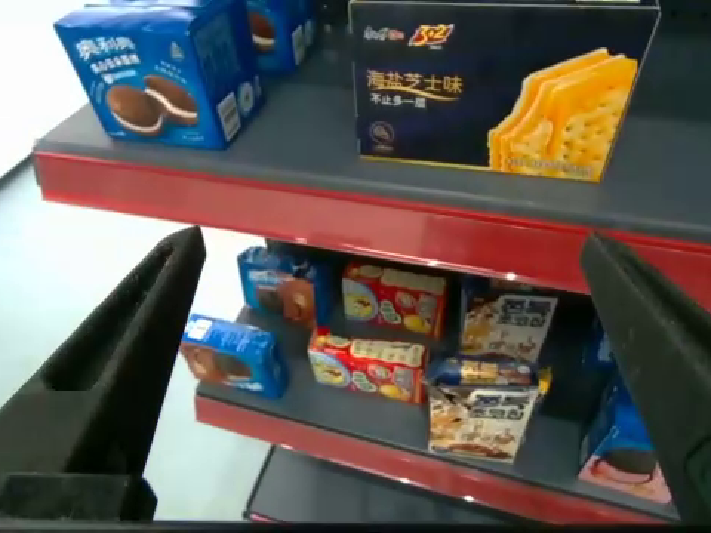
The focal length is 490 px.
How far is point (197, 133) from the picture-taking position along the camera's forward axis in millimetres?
345

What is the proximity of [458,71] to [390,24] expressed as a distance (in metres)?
0.05

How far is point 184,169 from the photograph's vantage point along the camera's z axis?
0.34m

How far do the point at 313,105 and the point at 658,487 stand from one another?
0.52m

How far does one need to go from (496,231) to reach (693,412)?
0.655 ft

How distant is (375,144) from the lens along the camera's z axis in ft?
1.07

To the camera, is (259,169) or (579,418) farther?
(579,418)

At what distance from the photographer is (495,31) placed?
257mm

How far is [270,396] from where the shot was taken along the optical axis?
2.081ft

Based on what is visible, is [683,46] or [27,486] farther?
[683,46]

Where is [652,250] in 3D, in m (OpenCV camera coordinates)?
(0.160, -0.008, 0.261)

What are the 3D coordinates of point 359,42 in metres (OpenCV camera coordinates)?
(0.002, -0.131, 0.285)

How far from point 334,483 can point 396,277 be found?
0.49m

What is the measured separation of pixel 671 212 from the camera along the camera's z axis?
0.26 meters

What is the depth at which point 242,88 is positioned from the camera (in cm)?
36.2

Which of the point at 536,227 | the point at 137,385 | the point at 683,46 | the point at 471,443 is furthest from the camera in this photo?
the point at 471,443

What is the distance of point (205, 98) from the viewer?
0.33m

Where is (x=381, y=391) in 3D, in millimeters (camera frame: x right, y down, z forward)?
(32, 161, 619)

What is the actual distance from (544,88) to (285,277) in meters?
0.47

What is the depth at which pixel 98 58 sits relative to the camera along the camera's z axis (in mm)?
327

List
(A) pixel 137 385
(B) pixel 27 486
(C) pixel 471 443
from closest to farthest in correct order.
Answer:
(B) pixel 27 486 < (A) pixel 137 385 < (C) pixel 471 443

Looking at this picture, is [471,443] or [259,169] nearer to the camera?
[259,169]

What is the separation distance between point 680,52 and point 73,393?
0.46 m
